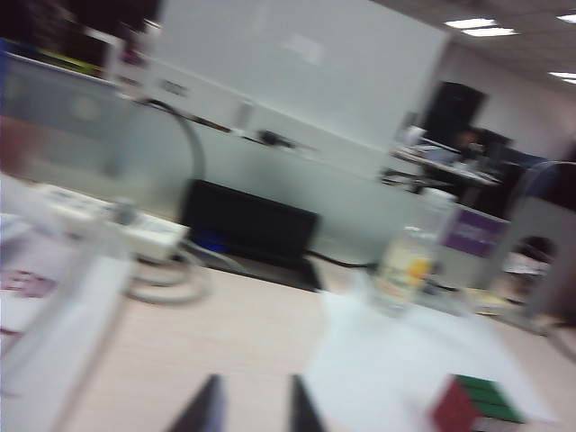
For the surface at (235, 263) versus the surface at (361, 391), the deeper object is the surface at (235, 263).
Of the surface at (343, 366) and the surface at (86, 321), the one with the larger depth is the surface at (343, 366).
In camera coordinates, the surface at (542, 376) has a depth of 62.8 centimetres.
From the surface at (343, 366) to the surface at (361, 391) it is 3.7 centimetres.
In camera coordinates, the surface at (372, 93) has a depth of 82.5 centimetres.
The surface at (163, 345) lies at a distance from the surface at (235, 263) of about 22.5 centimetres.
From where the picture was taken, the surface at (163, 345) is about 40.6 centimetres away.
